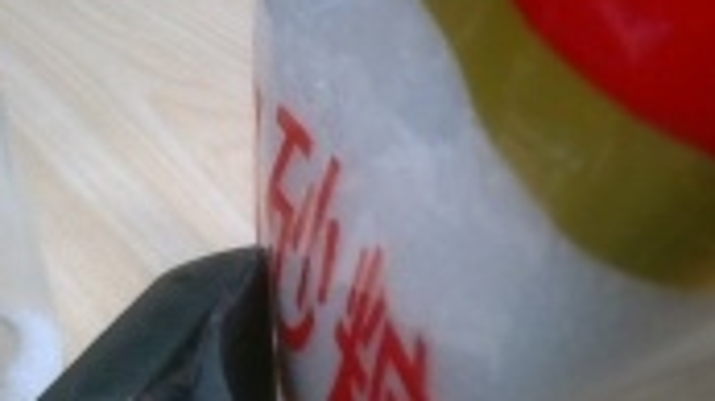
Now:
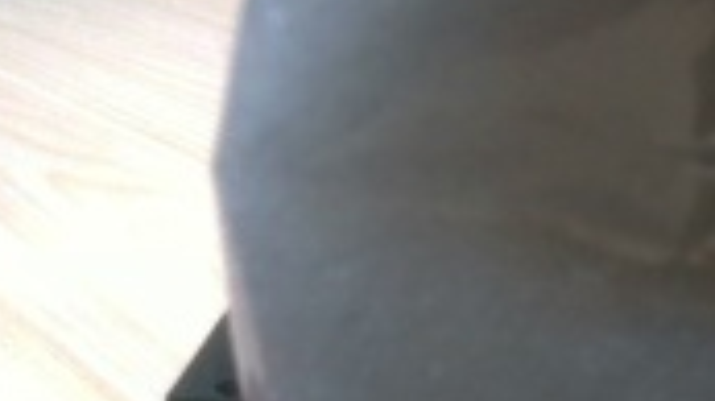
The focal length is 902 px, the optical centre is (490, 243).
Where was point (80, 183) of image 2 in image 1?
[181, 105]
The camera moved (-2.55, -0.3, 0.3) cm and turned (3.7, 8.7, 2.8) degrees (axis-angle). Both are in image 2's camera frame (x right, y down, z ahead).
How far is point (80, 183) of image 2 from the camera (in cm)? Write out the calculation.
Match in image 1: (181, 105)
Lens distortion: small
With the camera's turn undone = (181, 105) rotated by (-3.7, -8.7, -2.8) degrees = (16, 177)
Parallax in x = 16 - 80 = -64 px
Pixels from centre = 16 - 490 = -474 px
Depth = (focal length * move right - pixels from centre * move ahead) / parallax = (902 * (-2.55) - (-474) * 0.3) / (-64) = (-2300.1 - (-142.2)) / (-64) = -2157.9 / (-64) = 33.7 cm
